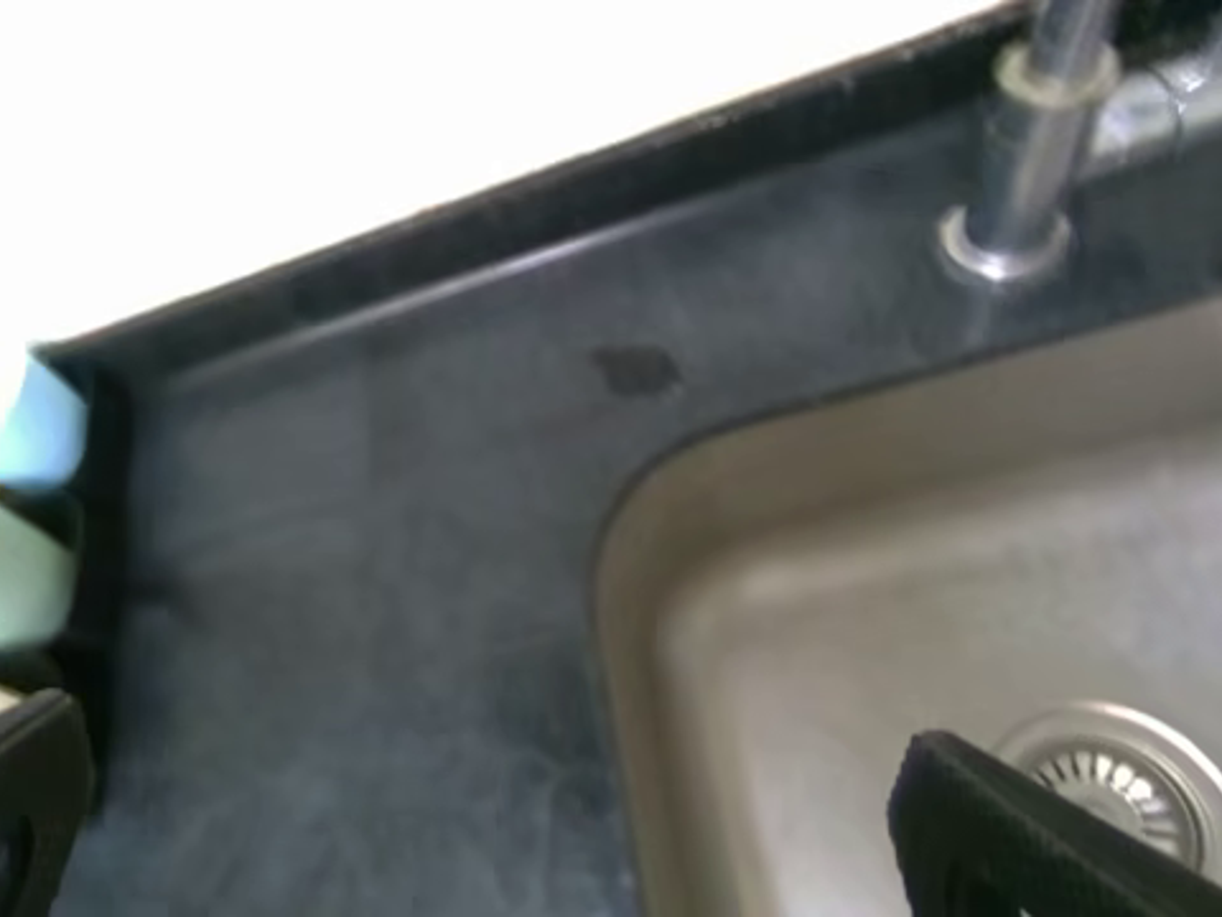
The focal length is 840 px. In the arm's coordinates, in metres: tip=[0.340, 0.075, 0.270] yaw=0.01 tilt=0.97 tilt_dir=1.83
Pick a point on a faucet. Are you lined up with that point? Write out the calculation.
Faucet: pixel (1029, 138)
Going straight down, the gripper lands at: (752, 827)
Gap right in the picture ≈ 0.143 m
Gap up in the picture ≈ 0.237 m
Picture right, in the arm's axes = (cos(yaw), sin(yaw)) = (cos(0.01), sin(0.01)) = (1.000, 0.010)
Picture up, in the arm's axes = (-sin(yaw), cos(yaw)) = (-0.010, 1.000)
Move = gap right * picture right + gap up * picture up = 0.143 * (1.000, 0.010) + 0.237 * (-0.010, 1.000) = (0.141, 0.238) m
Target = tip + move = (0.340, 0.075) + (0.141, 0.238) = (0.481, 0.313) m
Length of the move = sqrt(0.141^2 + 0.238^2) = 0.277 m
Lined up (within 0.02 m)? 0.277 >= 0.02, so no
